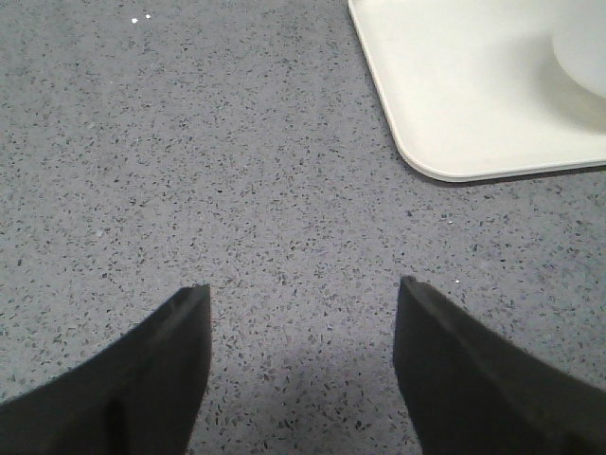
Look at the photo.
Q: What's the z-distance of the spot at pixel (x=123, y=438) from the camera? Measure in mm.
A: 70 mm.
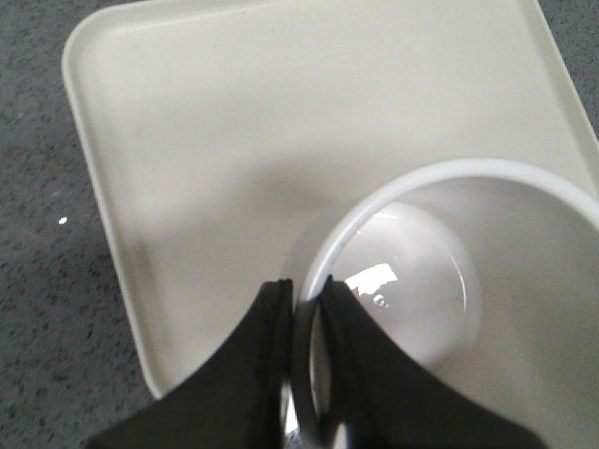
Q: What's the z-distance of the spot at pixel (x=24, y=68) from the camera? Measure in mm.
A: 250 mm.
